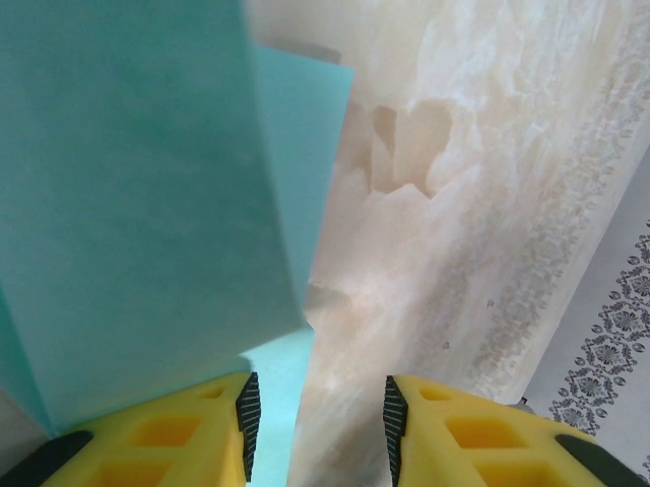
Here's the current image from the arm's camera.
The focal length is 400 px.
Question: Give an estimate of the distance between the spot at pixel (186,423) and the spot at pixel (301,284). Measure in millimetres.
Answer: ~39 millimetres

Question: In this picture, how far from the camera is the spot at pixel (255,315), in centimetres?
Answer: It's roughly 8.6 centimetres from the lens.

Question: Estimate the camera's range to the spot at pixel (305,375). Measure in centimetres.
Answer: It's 11.4 centimetres away.

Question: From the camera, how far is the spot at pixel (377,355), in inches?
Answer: Roughly 5.7 inches.

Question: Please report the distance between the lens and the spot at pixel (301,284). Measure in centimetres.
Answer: Roughly 9.5 centimetres from the viewpoint.

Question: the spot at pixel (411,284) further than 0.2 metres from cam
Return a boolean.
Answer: False

